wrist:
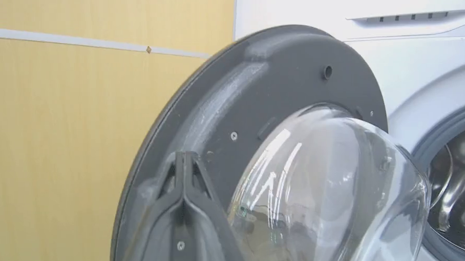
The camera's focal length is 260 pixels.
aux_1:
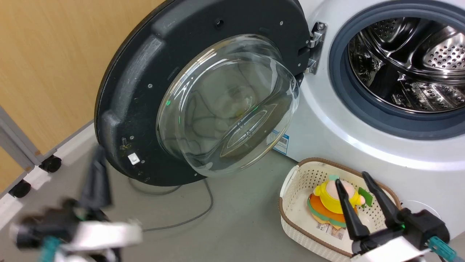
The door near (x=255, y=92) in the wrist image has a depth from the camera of 23.6 centimeters.
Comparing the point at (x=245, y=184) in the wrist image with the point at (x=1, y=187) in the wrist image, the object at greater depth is the point at (x=1, y=187) in the wrist image.
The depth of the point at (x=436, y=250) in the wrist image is 50.7 centimeters.
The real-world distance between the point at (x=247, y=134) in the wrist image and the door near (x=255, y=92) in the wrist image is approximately 3.8 centimeters.
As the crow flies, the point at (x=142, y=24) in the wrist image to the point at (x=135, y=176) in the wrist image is 66.9 centimeters.
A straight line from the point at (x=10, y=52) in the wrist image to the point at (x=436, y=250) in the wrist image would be 90.8 centimeters long.
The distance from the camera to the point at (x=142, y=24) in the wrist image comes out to 73.1 centimeters.
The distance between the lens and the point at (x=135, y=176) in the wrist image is 19.2 centimeters.
